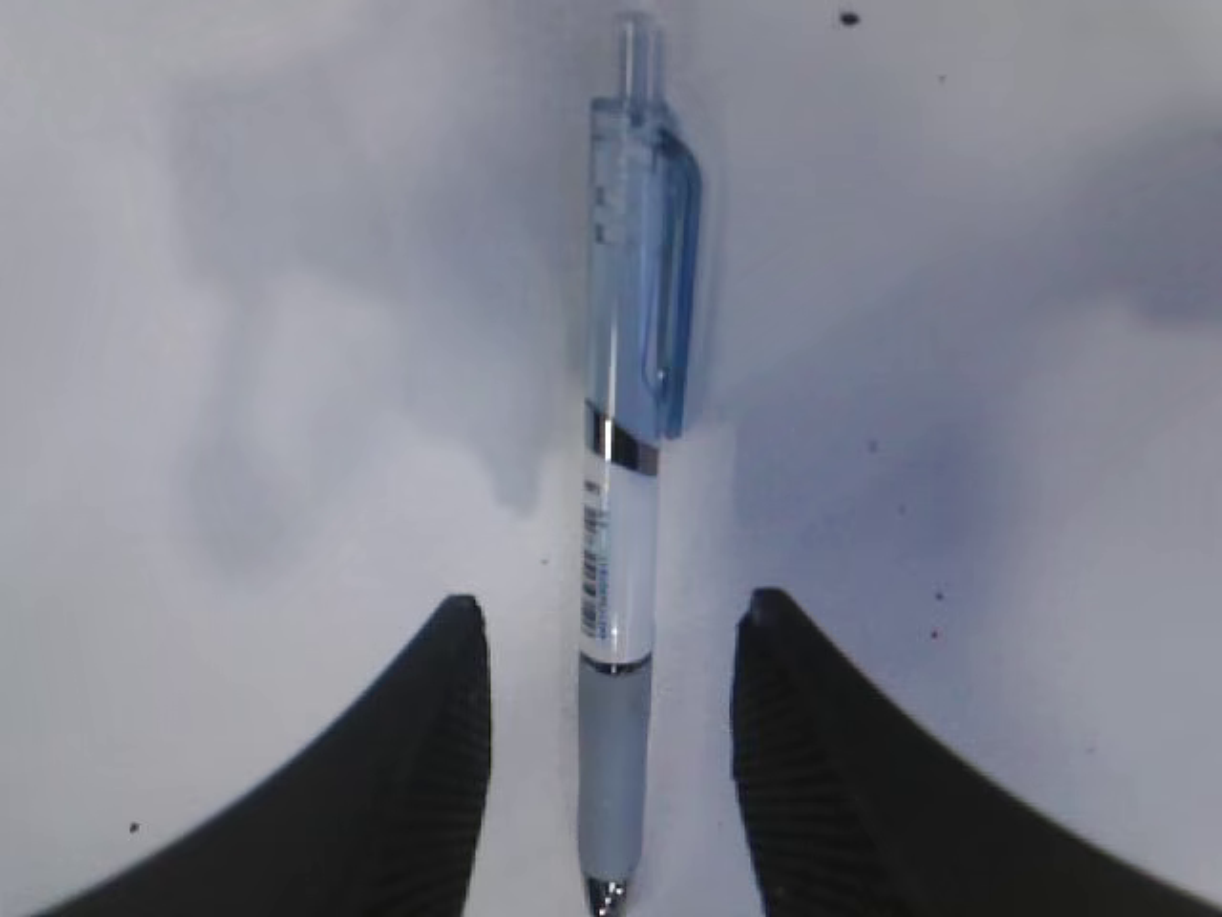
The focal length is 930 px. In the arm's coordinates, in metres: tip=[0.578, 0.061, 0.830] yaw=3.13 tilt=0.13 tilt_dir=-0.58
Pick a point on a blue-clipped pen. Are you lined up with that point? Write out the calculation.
Blue-clipped pen: at (621, 480)
Spot straight below the gripper: (618, 544)
Offset right in the picture ≈ 0.000 m
Offset up in the picture ≈ 0.010 m
Picture right, in the arm's axes = (cos(yaw), sin(yaw)) = (cos(3.13), sin(3.13)) = (-1.000, 0.012)
Picture up, in the arm's axes = (-sin(yaw), cos(yaw)) = (-0.012, -1.000)
Move = offset right × picture right + offset up × picture up = 0.000 × (-1.000, 0.012) + 0.010 × (-0.012, -1.000) = (0.000, -0.010) m
Goal = tip + move = (0.578, 0.061) + (0.000, -0.010) = (0.578, 0.051) m
Length of the move = √(0.000² + (-0.010)²) = 0.010 m
Lined up (within 0.02 m)? 0.010 < 0.02, so yes
